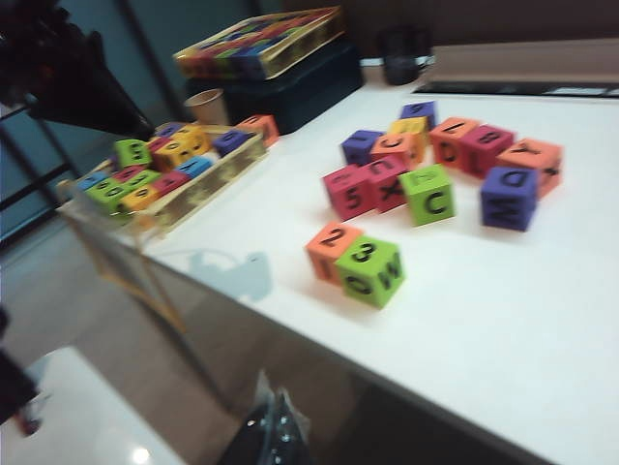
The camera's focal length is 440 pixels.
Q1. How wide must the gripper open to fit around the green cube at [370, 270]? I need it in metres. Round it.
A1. That'd be about 0.07 m.

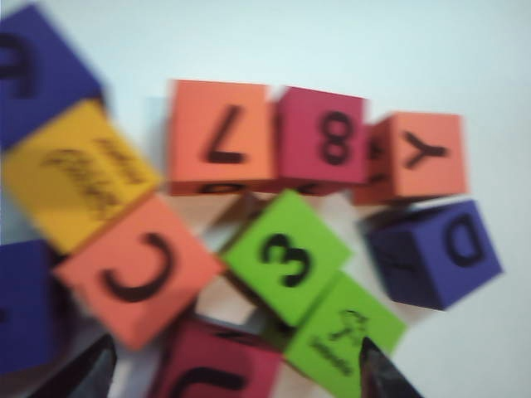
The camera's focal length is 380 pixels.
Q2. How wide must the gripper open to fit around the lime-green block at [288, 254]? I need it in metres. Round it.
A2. That'd be about 0.05 m.

